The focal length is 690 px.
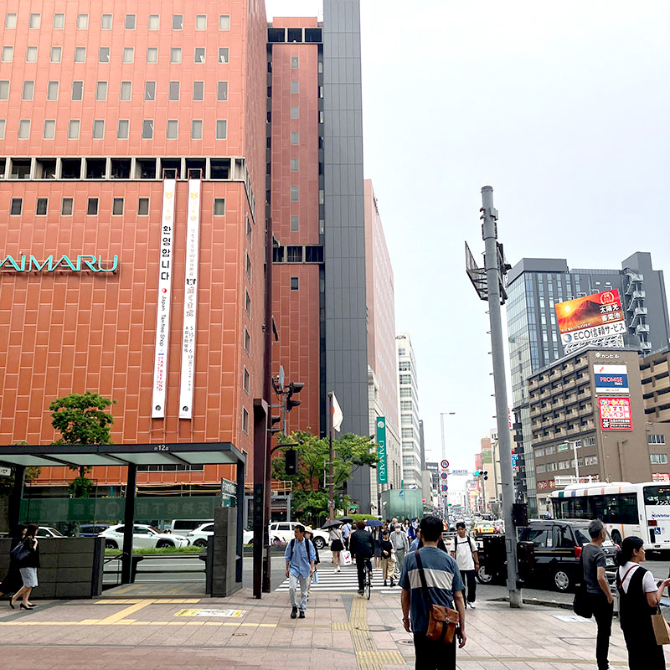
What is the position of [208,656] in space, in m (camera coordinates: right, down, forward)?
(-1.78, 4.54, 9.78)

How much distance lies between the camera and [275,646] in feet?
35.2

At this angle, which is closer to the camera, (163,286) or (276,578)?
(276,578)

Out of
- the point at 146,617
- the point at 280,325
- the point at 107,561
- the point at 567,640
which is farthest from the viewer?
the point at 280,325

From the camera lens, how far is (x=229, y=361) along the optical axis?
50.0 metres

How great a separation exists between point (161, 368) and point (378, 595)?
34.2m

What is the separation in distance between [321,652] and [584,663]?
3.72 m

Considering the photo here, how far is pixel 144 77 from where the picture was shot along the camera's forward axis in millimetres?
54812

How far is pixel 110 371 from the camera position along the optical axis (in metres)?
49.7

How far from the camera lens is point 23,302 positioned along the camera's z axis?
167ft

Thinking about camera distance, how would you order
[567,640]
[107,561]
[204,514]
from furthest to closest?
[204,514], [107,561], [567,640]

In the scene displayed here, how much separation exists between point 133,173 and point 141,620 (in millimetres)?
45272

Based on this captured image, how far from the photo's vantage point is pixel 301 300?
79.0 metres

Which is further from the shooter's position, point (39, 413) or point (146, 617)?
point (39, 413)

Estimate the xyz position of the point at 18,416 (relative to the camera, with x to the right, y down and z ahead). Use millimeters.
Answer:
(-22506, 5797, 49156)

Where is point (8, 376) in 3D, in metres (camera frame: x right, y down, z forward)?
(-23.44, 2.98, 49.75)

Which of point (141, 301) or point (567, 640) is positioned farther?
point (141, 301)

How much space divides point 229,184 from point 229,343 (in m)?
12.5

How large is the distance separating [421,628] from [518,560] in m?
10.5

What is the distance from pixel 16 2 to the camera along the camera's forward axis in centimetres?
5559

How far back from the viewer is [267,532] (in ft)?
65.7

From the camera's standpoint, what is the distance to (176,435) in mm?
48562

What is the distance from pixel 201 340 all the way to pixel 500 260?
1374 inches
